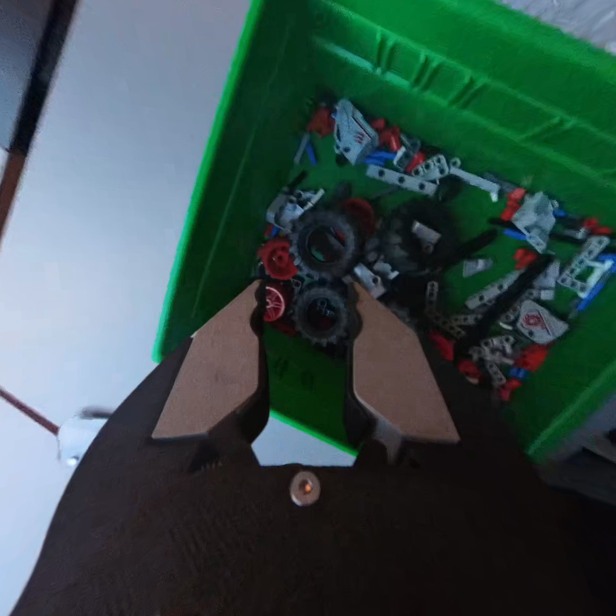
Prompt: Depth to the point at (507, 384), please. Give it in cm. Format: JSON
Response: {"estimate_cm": 22.6}

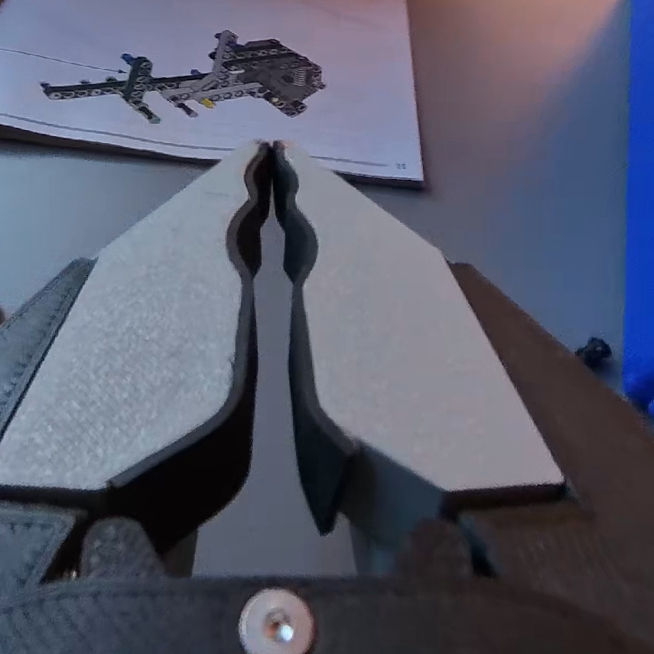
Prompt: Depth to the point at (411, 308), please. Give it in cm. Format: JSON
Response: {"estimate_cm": 9.0}

